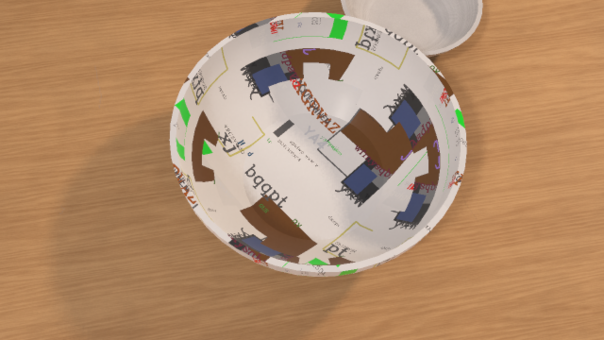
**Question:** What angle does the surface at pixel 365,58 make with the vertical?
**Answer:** 24 degrees

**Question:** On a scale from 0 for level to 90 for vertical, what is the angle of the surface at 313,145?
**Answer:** 0 degrees

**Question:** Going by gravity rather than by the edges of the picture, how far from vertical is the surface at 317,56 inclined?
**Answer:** 30 degrees

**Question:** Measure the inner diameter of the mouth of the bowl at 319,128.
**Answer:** 0.15 metres

